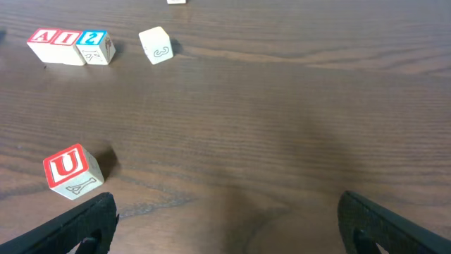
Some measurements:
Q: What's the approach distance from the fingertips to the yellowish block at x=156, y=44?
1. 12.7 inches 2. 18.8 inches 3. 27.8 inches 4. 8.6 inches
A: 4
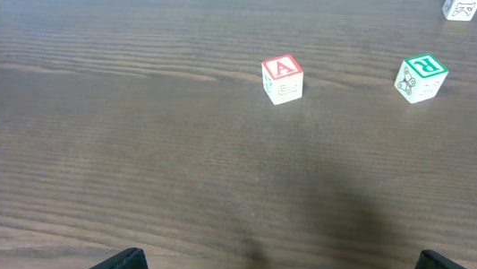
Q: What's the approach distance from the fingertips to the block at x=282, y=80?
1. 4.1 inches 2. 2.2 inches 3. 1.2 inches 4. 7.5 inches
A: 4
